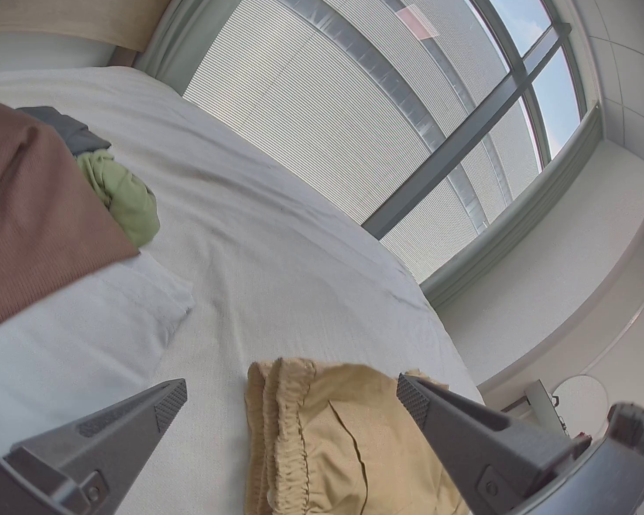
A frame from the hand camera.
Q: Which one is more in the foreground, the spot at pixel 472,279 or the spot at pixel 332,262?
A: the spot at pixel 332,262
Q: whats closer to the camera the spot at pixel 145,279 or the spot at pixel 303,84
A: the spot at pixel 145,279
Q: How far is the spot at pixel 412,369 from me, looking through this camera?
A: 18.2 in
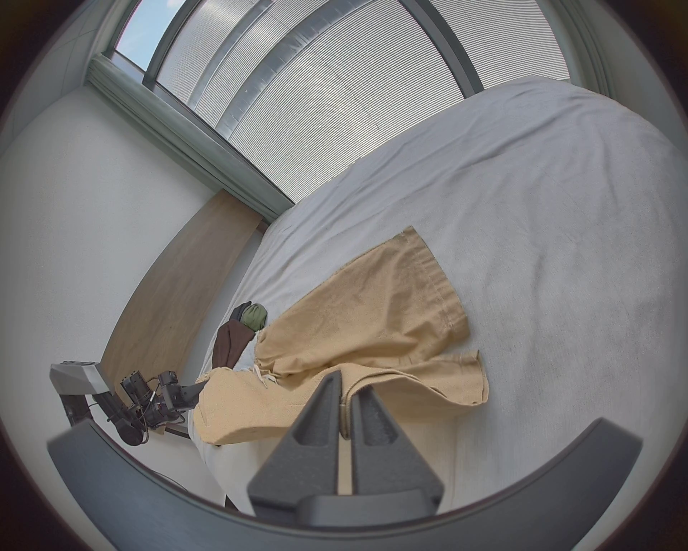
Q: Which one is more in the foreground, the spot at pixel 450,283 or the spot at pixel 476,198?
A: the spot at pixel 450,283
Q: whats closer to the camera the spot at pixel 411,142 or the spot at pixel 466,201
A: the spot at pixel 466,201
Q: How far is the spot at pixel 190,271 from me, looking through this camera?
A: 33.7 in
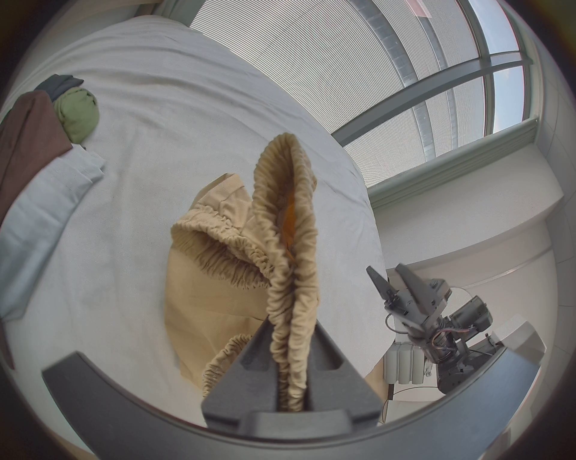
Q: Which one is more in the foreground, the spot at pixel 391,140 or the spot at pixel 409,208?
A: the spot at pixel 391,140
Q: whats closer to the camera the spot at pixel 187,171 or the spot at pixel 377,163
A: the spot at pixel 187,171
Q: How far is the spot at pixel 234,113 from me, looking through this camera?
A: 13.8 in
